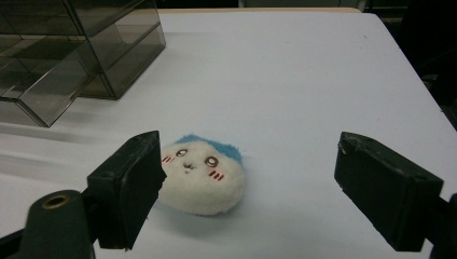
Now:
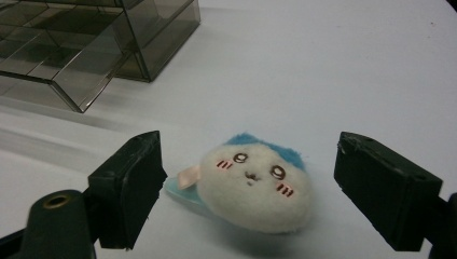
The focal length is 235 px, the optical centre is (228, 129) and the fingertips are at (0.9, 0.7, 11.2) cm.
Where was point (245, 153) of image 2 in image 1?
[185, 149]
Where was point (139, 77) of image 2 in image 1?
[106, 95]
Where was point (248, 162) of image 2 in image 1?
[187, 155]
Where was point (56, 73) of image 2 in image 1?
[22, 93]
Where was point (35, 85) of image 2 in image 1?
[3, 106]
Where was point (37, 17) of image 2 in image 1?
[10, 48]
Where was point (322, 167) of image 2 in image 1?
[262, 160]
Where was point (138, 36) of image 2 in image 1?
[102, 59]
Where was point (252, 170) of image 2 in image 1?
[189, 161]
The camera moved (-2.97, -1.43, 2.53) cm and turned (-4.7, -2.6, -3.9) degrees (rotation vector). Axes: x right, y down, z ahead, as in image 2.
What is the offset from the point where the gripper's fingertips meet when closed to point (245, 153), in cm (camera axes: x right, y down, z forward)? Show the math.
Match in image 1: (185, 149)
Lens distortion: small
With the camera's turn undone = (185, 149) rotated by (4.7, 2.6, 3.9) degrees = (195, 127)
Disparity in x = 195 - 245 = -50 px
Pixels from centre = 195 - 228 = -33 px
Depth = (focal length * move right - pixels from centre * move ahead) / disparity = (235 * (-2.97) - (-33) * 2.53) / (-50) = (-697.95 - (-83.49)) / (-50) = -614.46 / (-50) = 12.3 cm
Right of the camera = (x - centre x) * depth / focal length = (245 - 228) * 12.3 / 235 = 0.9 cm
Down from the camera = (y - centre y) * depth / focal length = (153 - 129) * 12.3 / 235 = 1.3 cm
From the fingertips = (right, down, depth) - fingertips = (0.9, 1.3, 12.3) - (0.9, 0.7, 11.2) = (0.0, 0.6, 1.1) cm
Is that point where the fingertips would close? maybe
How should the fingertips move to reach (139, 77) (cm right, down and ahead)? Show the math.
Match in image 1: (106, 95)
Lens distortion: small
With the camera's turn undone = (106, 95) rotated by (4.7, 2.6, 3.9) degrees = (121, 68)
Disparity in x = 121 - 139 = -18 px
Pixels from centre = 121 - 228 = -107 px
Depth = (focal length * move right - pixels from centre * move ahead) / disparity = (235 * (-2.97) - (-107) * 2.53) / (-18) = (-697.95 - (-270.71)) / (-18) = -427.24 / (-18) = 23.7 cm
Right of the camera = (x - centre x) * depth / focal length = (139 - 228) * 23.7 / 235 = -9.0 cm
Down from the camera = (y - centre y) * depth / focal length = (77 - 129) * 23.7 / 235 = -5.2 cm
From the fingertips = (right, down, depth) - fingertips = (-9.0, -5.2, 23.7) - (0.9, 0.7, 11.2) = (-9.9, -5.9, 12.5) cm
Is that point where the fingertips would close? no
